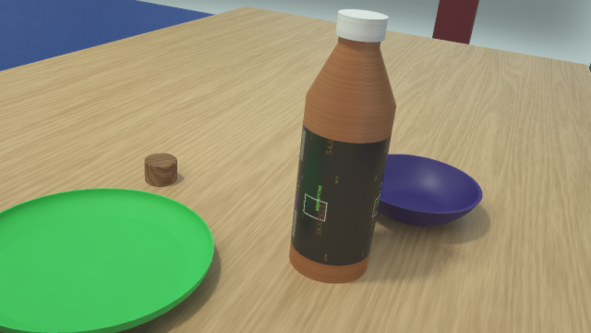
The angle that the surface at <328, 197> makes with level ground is 90°.
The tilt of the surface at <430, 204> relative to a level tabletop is 0°.
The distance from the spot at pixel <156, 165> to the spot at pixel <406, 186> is 22.6 cm.
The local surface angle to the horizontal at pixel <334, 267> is 89°.
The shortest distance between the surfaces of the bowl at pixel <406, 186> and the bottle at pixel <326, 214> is 3.0 cm.
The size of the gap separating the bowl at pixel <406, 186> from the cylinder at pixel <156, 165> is 15.4 cm.
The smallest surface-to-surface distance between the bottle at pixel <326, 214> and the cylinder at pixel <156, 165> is 13.3 cm.
